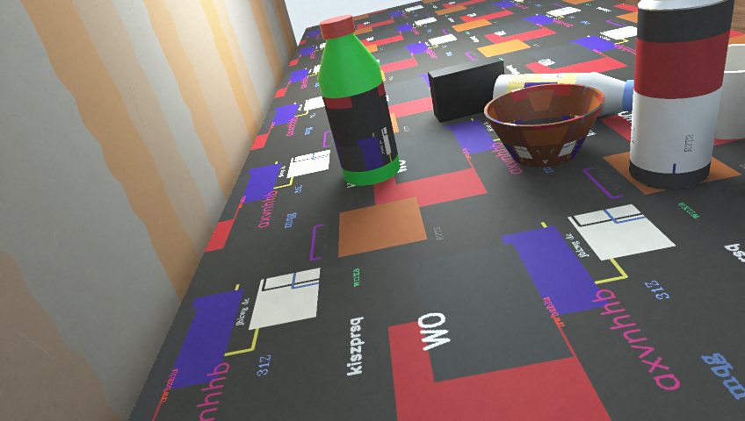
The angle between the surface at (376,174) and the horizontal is 90 degrees.
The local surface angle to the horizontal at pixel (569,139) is 65 degrees.
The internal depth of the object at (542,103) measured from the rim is 4.6 centimeters.
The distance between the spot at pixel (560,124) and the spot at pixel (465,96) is 19.1 centimeters.
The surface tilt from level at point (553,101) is 66 degrees.
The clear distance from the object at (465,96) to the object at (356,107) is 9.7 centimeters.
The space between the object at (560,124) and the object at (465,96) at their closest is 8.7 centimeters.
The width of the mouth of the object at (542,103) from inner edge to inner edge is 9.5 centimeters.
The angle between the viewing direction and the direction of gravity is 61 degrees.
